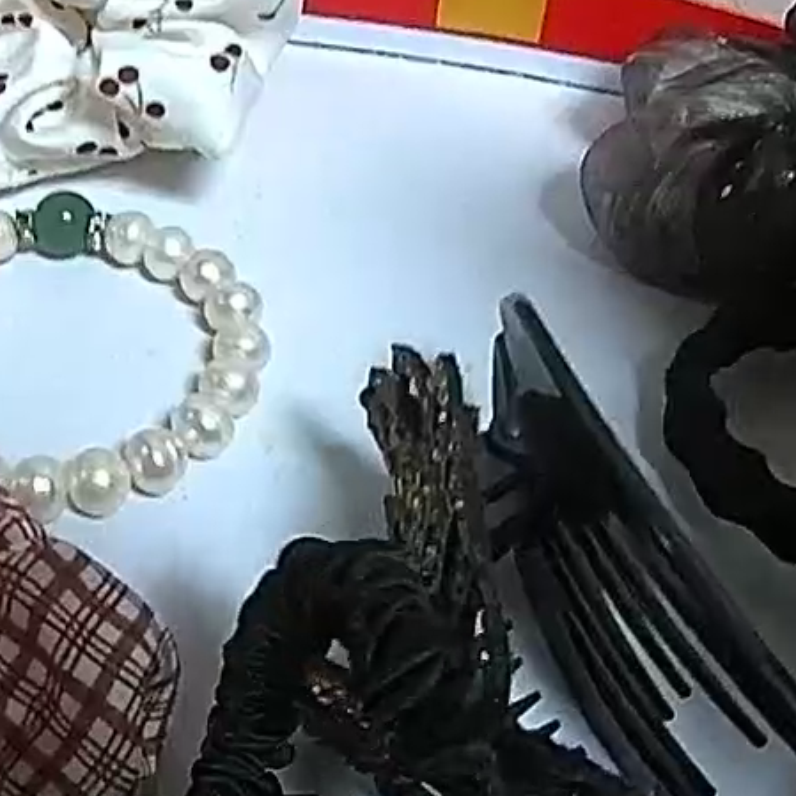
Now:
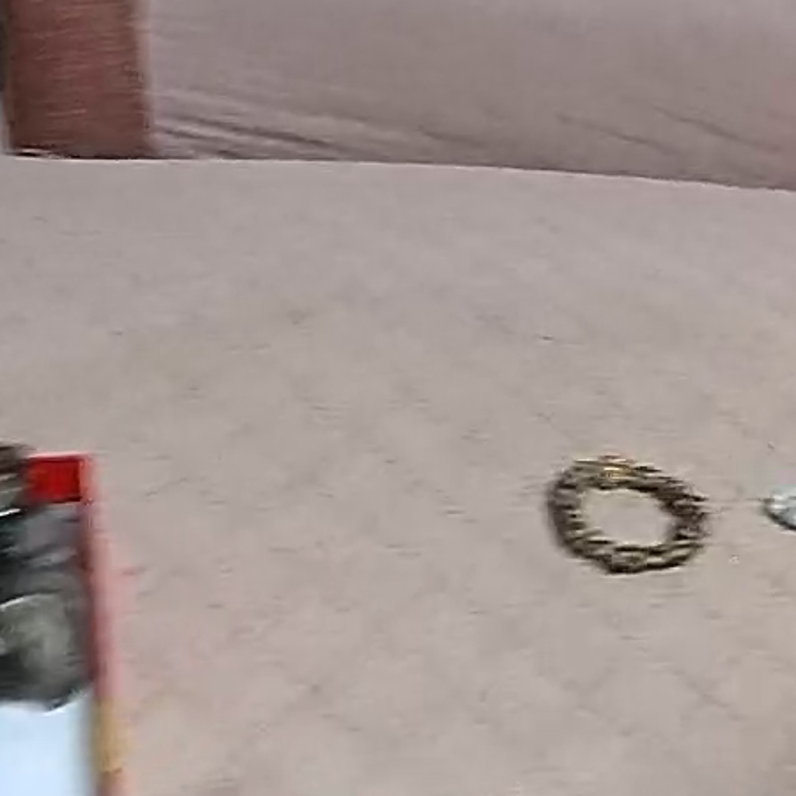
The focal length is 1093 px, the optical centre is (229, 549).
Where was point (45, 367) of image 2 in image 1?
out of view
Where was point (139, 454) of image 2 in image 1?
out of view
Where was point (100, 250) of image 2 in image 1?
out of view
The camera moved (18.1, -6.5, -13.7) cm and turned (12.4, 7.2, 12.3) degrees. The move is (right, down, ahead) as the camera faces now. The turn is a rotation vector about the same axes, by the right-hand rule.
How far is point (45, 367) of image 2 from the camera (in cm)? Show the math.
Same point in image 1: out of view, so can't triangulate
Depth by eye ≈ 47.8 cm
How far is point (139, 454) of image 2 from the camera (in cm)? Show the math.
Same point in image 1: out of view, so can't triangulate
Depth by eye ≈ 43.7 cm
